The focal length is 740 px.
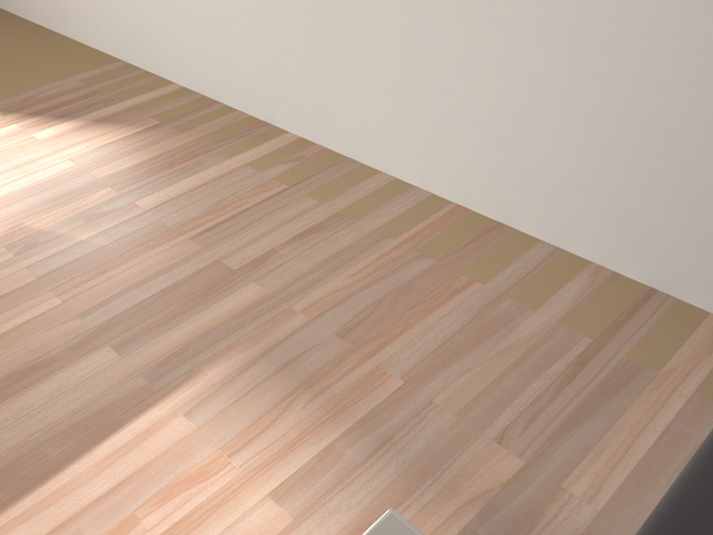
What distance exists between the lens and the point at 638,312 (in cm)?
193

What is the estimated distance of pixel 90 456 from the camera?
5.56ft

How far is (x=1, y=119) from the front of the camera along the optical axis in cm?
325

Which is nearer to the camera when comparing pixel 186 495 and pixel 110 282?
pixel 186 495

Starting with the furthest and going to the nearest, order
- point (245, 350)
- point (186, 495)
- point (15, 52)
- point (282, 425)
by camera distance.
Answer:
point (15, 52) → point (245, 350) → point (282, 425) → point (186, 495)

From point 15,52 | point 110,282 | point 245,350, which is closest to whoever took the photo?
point 245,350

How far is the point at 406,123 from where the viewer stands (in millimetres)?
2409

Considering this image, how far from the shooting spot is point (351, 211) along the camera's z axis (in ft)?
7.95

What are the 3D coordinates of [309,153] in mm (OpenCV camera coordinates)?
(-177, -434, 2779)

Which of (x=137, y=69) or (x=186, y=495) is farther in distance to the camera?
(x=137, y=69)

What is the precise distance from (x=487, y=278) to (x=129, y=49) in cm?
246

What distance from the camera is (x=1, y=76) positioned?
3697 millimetres

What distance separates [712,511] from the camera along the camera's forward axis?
725mm

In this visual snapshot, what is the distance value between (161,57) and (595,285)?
2.37 metres

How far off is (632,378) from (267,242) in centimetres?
113

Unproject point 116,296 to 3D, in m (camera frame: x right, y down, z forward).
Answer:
(-0.69, 0.08, 2.15)

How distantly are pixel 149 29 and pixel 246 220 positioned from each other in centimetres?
151

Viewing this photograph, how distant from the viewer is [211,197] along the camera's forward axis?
2.56 metres

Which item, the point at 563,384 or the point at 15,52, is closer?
the point at 563,384

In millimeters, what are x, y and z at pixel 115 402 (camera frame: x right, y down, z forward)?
(-572, 315, 1820)

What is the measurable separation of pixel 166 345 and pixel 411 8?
119 cm

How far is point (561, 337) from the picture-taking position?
1.87 metres

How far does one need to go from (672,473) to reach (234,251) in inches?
53.0
